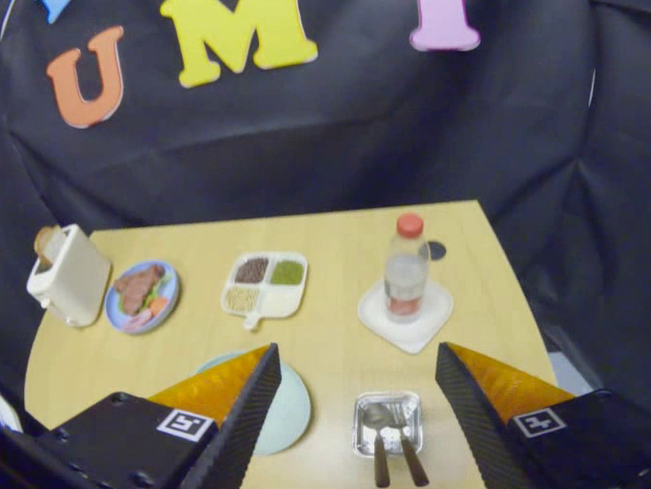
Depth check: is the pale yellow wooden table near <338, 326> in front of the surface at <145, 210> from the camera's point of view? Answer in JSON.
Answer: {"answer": true}
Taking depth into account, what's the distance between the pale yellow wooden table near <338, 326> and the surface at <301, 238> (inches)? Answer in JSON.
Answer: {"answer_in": 10.3}
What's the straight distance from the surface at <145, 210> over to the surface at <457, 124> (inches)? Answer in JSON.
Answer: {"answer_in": 35.5}
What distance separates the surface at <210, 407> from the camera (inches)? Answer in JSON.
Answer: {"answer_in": 3.4}
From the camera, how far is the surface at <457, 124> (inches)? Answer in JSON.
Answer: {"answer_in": 24.3}
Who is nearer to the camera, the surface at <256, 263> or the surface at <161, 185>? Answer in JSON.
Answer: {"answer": "surface at <256, 263>"}
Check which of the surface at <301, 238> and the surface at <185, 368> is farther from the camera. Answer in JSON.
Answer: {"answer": "surface at <301, 238>"}
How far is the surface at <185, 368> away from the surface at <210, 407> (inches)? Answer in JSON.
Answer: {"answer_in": 18.4}
